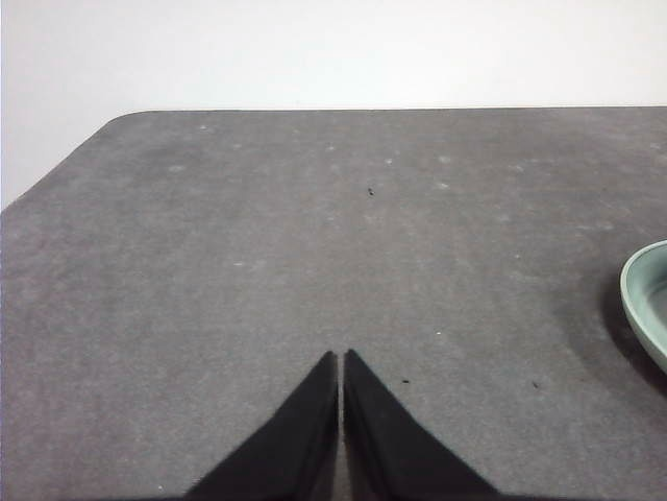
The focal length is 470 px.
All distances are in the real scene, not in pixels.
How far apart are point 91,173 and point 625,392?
50.8cm

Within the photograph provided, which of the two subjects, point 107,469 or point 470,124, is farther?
point 470,124

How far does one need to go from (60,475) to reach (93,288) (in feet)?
0.483

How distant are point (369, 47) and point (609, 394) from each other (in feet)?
1.787

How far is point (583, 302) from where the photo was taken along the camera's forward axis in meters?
0.328

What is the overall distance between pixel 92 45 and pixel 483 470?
68.5 cm

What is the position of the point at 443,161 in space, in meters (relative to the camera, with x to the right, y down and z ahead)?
(0.116, -0.102, 0.537)

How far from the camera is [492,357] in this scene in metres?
0.283

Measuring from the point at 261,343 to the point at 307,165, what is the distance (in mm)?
279

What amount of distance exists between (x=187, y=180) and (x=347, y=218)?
18.3 centimetres

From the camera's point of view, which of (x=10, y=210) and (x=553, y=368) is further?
(x=10, y=210)

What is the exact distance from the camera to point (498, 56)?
675 mm

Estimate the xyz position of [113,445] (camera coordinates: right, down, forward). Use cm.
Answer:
(-11.1, 9.4, 23.2)

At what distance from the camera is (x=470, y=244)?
39.0 centimetres

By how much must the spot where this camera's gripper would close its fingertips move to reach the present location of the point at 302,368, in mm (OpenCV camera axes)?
(-23, 38, 150)

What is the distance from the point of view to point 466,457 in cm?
22.8

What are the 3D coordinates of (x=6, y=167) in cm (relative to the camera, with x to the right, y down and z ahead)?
(-50.0, -12.5, 70.9)

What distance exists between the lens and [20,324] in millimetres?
304

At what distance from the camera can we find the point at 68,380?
0.265m

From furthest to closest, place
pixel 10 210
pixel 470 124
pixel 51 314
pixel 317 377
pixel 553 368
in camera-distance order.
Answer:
pixel 470 124
pixel 10 210
pixel 51 314
pixel 553 368
pixel 317 377

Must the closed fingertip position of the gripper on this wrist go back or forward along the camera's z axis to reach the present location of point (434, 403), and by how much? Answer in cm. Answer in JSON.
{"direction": "forward", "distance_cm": 13.1}

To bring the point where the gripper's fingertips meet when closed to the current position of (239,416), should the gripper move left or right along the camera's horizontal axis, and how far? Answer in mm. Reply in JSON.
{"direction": "left", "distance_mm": 54}

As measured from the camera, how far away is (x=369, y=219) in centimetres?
42.2

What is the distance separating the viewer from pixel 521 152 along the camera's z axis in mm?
561

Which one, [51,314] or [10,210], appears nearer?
[51,314]

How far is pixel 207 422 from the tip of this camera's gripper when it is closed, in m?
0.150

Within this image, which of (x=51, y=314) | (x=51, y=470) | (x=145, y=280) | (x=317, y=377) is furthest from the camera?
(x=145, y=280)
